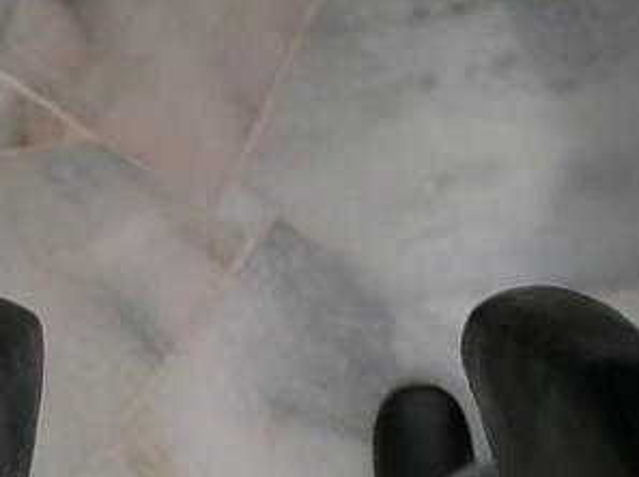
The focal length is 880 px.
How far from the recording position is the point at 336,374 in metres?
0.64

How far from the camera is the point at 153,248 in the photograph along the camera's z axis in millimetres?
642

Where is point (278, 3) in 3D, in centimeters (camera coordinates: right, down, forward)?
(-3.1, -17.4, 65.6)

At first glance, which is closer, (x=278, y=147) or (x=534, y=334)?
(x=534, y=334)

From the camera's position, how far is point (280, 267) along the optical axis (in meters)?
0.64

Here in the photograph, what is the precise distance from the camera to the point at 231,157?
64.8cm

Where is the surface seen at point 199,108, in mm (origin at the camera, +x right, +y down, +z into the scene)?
(-90, -96, 649)

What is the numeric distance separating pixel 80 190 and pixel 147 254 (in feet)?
0.23

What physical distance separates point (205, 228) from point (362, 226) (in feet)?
0.38

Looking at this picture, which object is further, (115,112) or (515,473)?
(115,112)

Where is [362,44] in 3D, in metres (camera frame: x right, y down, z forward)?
(0.030, -0.142, 0.656)

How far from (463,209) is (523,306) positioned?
1.824ft

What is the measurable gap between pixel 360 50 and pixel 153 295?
235 millimetres

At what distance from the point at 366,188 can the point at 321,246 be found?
0.05 meters

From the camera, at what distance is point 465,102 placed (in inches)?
25.77

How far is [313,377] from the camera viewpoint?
2.097 feet

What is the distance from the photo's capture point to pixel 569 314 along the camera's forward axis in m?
0.10

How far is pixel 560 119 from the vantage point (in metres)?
0.66

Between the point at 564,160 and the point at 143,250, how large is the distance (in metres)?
0.31

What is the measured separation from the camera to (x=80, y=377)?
0.63m
